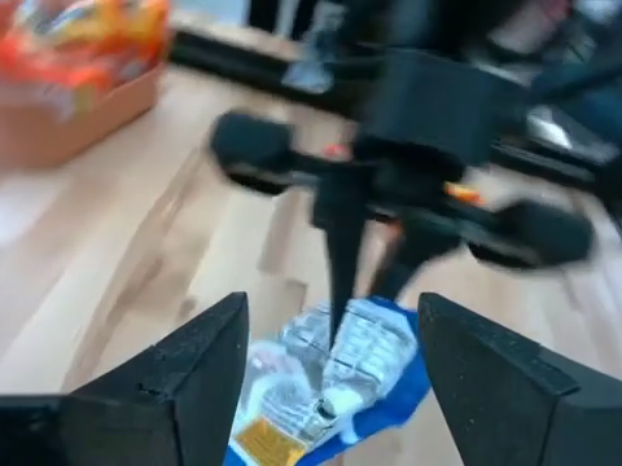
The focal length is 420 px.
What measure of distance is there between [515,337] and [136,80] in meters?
0.41

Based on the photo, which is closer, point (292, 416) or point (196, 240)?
point (292, 416)

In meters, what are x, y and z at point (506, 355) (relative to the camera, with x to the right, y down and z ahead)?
(0.033, 0.021, 0.071)

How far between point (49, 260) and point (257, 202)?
176 millimetres

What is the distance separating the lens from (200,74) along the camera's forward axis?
52.1 centimetres

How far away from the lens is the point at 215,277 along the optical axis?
32.4 cm

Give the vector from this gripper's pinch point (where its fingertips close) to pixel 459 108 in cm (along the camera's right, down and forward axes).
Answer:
(4.8, -6.6, 4.5)

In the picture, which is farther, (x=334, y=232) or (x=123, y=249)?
(x=123, y=249)

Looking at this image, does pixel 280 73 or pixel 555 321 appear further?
pixel 280 73

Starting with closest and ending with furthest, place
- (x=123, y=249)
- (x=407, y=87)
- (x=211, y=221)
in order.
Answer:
(x=407, y=87) < (x=123, y=249) < (x=211, y=221)

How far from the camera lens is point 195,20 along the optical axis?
0.61 m

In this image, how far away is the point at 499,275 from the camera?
1.348 feet

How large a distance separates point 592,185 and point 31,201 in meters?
0.64

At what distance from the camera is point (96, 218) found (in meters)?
0.33

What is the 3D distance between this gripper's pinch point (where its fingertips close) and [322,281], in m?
0.24

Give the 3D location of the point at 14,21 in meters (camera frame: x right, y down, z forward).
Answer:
(-0.255, -0.182, 0.350)

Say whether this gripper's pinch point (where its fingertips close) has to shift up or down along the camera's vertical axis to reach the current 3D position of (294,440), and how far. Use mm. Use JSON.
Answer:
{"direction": "down", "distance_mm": 59}

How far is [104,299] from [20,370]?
0.213 feet

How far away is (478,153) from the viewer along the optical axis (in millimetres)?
156

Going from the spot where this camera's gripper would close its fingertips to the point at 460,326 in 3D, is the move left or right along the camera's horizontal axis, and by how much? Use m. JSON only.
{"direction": "right", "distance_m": 0.024}

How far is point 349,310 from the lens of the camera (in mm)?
197

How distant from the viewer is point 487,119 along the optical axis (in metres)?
0.15

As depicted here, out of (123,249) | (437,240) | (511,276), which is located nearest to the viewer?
(437,240)

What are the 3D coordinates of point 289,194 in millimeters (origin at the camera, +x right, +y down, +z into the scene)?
(-21, -37, 412)

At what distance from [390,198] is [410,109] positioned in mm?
53

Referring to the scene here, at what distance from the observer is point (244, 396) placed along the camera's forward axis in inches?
7.38

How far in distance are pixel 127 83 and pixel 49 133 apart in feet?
0.31
